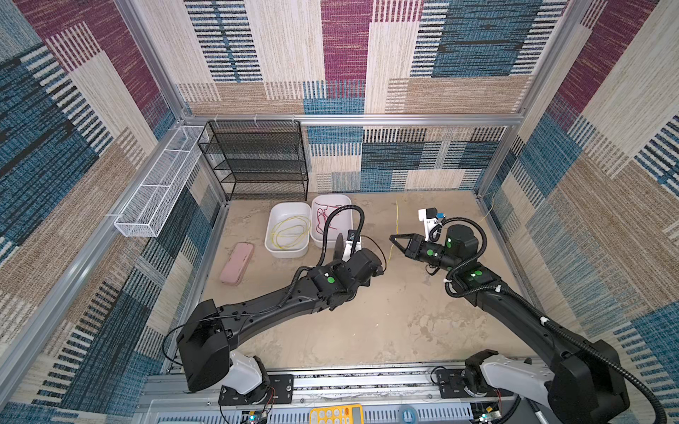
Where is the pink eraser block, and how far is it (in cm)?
(233, 270), 95.5 cm
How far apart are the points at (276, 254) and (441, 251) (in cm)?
60.5
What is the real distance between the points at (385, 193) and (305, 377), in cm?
83.1
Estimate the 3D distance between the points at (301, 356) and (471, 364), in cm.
46.6
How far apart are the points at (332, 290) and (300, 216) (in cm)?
58.8
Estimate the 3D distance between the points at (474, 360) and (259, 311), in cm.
54.7
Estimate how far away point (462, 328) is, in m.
0.852
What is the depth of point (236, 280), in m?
0.934
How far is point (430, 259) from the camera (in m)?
0.683
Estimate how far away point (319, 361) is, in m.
0.790
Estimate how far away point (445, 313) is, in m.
0.883
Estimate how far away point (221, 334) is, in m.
0.412
